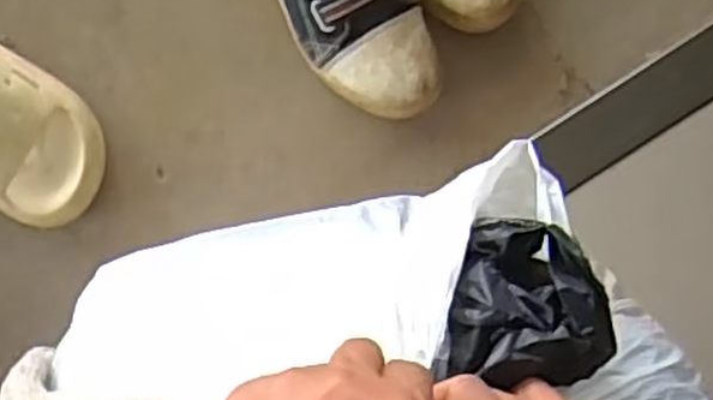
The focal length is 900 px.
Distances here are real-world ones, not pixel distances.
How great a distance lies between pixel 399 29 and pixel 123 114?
227 mm

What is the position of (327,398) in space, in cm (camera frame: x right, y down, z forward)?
(-1.0, 6.6, 30.5)

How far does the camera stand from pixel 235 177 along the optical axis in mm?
702

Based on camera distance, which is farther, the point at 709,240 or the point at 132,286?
the point at 709,240

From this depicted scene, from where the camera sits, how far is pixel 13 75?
655 mm

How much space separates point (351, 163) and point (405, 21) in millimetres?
118

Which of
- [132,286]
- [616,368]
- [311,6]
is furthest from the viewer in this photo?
[311,6]

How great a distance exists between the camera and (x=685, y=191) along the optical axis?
2.238 feet

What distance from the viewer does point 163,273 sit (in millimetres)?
540

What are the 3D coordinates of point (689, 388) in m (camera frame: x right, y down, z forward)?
(0.161, 0.090, 0.454)

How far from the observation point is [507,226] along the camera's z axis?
0.434 m

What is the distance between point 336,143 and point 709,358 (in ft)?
1.024

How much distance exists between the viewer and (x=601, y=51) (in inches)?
28.01

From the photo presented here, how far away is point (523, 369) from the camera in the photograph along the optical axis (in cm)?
40.3

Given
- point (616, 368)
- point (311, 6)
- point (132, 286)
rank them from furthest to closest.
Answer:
point (311, 6) → point (132, 286) → point (616, 368)

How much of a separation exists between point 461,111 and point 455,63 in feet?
0.127

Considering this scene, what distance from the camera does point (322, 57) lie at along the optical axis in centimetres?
67.5

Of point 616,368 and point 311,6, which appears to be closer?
point 616,368

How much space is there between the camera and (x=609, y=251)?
67.8cm

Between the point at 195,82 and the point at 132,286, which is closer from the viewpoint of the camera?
the point at 132,286

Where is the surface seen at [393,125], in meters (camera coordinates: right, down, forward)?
(0.029, -0.059, 0.713)

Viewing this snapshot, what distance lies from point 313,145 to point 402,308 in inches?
11.66

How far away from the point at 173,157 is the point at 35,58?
139 mm
